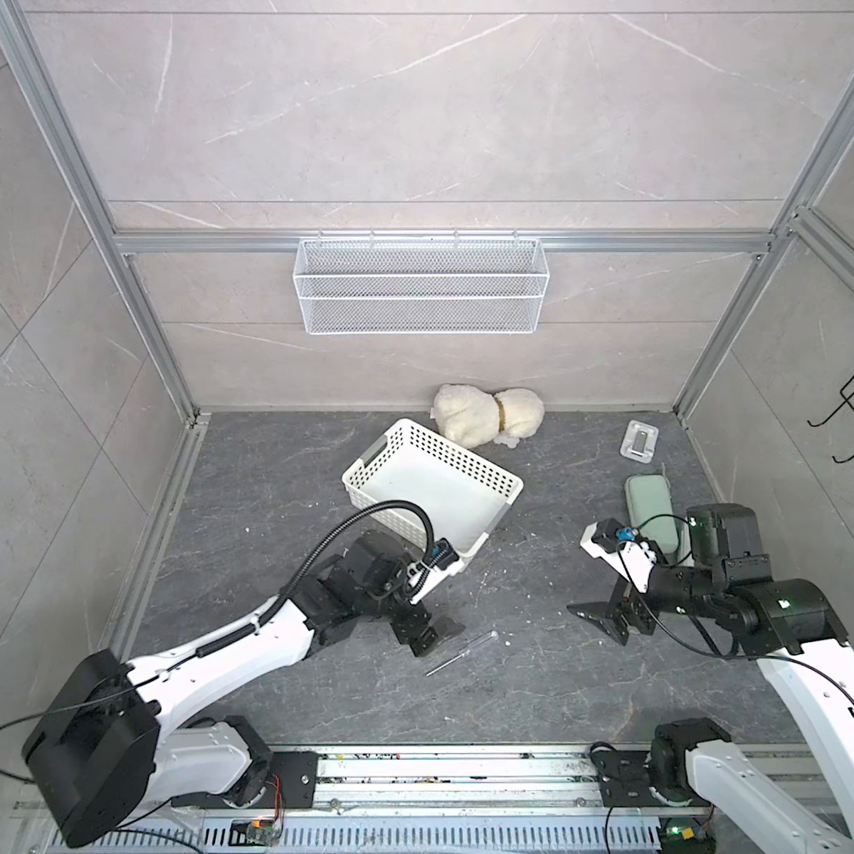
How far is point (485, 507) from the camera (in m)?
1.062
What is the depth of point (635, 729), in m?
0.802
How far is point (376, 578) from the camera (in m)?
0.640
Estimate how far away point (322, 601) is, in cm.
60.2
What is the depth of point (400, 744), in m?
0.790
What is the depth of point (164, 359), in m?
1.118
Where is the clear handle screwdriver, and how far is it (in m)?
(491, 636), 0.880 m
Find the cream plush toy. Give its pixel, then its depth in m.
(470, 416), 1.088 m
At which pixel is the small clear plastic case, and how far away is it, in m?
(640, 437), 1.160 m
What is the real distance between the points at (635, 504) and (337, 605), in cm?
68.8
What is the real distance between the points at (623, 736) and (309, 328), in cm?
86.0
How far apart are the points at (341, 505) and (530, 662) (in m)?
0.463
